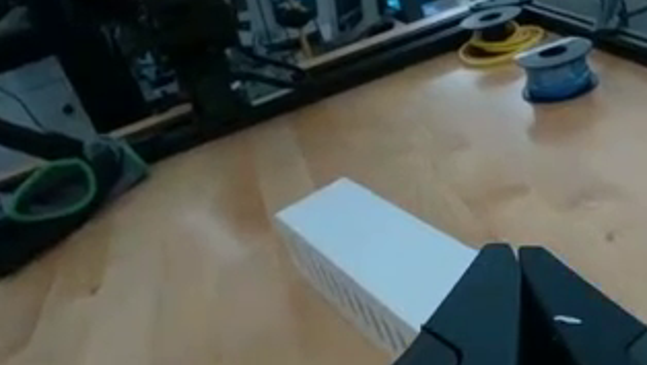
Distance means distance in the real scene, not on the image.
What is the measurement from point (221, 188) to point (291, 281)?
0.204m

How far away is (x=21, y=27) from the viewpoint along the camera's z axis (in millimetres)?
1081

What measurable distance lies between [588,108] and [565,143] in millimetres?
63

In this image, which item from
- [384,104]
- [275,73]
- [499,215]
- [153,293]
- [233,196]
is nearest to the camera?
[499,215]

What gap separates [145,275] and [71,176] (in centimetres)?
17.9

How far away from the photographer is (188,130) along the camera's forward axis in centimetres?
75.7

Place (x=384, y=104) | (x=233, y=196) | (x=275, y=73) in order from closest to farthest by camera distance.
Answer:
(x=233, y=196)
(x=384, y=104)
(x=275, y=73)

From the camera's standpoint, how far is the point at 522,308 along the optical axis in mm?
81

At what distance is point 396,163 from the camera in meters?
0.566

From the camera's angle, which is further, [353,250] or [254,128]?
[254,128]

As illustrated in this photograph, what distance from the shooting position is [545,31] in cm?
71.8

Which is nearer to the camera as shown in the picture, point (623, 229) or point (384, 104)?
point (623, 229)

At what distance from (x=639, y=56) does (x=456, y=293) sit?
574 millimetres

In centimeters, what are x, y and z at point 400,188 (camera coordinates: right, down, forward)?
(6.2, 0.5, 52.5)

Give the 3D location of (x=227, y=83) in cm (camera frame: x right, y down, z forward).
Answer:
(-9.8, -10.6, 74.3)

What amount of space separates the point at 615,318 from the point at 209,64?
691mm

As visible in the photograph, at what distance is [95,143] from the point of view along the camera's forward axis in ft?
2.394

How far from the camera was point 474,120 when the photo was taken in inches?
23.21

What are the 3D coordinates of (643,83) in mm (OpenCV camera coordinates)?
(273, -85, 535)

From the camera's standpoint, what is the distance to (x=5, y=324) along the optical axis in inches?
21.39

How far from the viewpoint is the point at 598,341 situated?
6.8 centimetres

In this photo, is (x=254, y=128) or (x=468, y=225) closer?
(x=468, y=225)

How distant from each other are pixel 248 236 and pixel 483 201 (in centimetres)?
18.8
